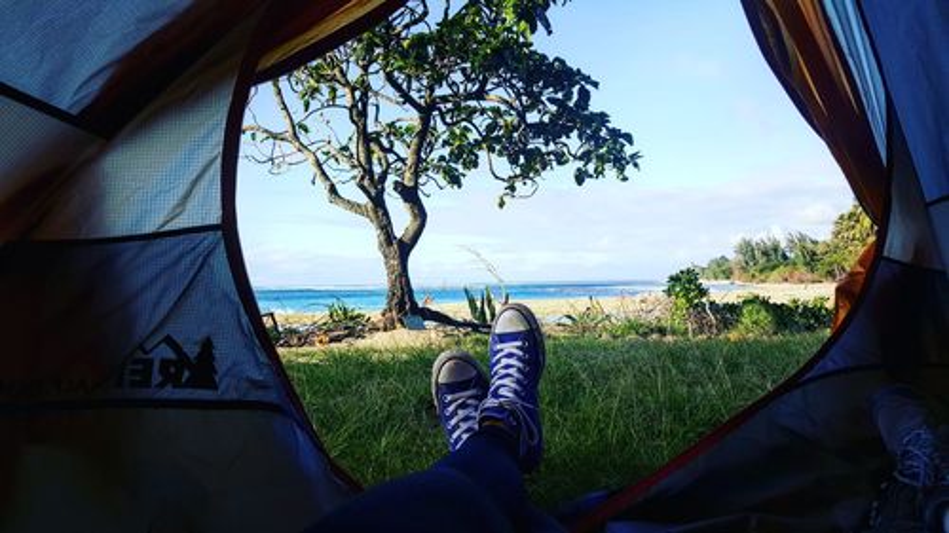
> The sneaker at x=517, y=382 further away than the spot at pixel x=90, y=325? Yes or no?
yes
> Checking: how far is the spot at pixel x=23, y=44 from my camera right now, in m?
It's roughly 1.270 m from the lens.
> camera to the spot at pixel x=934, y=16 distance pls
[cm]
About 122.9 cm.
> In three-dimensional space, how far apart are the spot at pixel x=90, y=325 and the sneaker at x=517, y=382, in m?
0.602 m or so.
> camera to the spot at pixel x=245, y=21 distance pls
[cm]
Its depth is about 134.0 cm.
